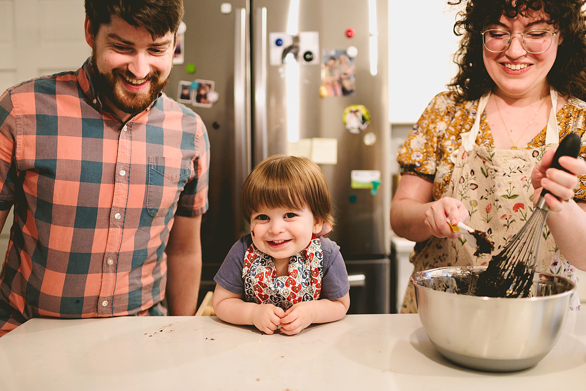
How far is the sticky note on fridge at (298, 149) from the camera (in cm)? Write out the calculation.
Opposite edges: (287, 148), (311, 148)
True span ≈ 11.3 cm
Span in the image = 311 − 287 = 24 px
Focal length ≈ 440 px
Distance from the camera = focal length × true span / span in the image = 440 × 11.3 / 24 = 207.2 cm
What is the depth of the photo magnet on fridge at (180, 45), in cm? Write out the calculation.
Opposite edges: (181, 21), (178, 64)
True span ≈ 19.4 cm
Span in the image = √((181 − 178)² + (64 − 21)²) = 43 px
Distance from the camera = focal length × true span / span in the image = 440 × 19.4 / 43 = 198.5 cm
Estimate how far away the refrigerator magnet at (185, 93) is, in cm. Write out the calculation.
Opposite edges: (185, 80), (185, 103)
True span ≈ 10.1 cm
Span in the image = 103 − 80 = 23 px
Distance from the camera = focal length × true span / span in the image = 440 × 10.1 / 23 = 193.2 cm
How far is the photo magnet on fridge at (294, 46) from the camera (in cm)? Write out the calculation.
Opposite edges: (269, 48), (319, 48)
True span ≈ 22.8 cm
Span in the image = 319 − 269 = 50 px
Distance from the camera = focal length × true span / span in the image = 440 × 22.8 / 50 = 200.6 cm
